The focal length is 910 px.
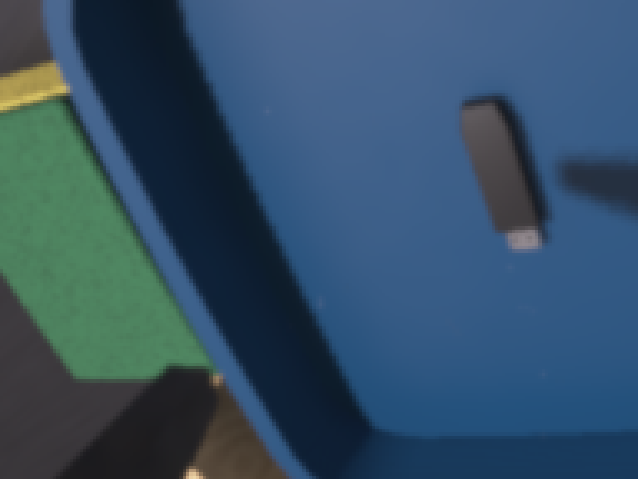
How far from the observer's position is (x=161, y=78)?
224 mm

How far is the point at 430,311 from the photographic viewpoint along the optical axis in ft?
0.825

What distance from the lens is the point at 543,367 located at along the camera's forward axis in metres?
0.252

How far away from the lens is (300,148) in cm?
23.0
